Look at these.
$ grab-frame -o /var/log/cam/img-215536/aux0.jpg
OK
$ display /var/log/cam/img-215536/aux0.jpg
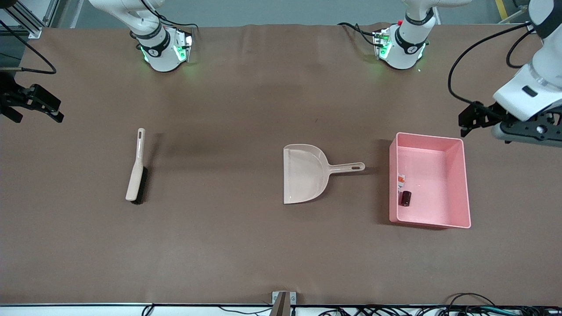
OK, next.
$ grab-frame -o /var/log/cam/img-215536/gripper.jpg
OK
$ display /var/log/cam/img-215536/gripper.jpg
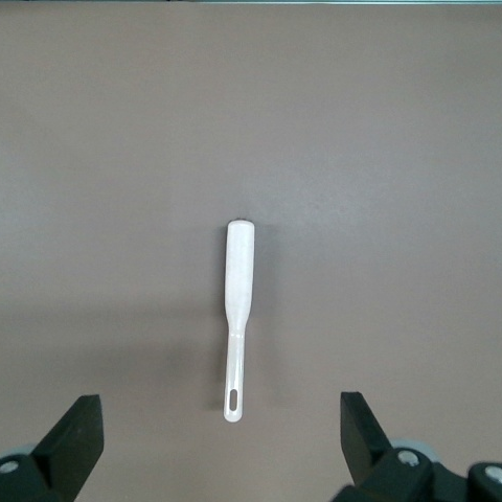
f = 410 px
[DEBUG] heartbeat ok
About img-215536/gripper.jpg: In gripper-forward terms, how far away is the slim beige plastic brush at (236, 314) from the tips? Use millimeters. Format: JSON {"estimate_mm": 408}
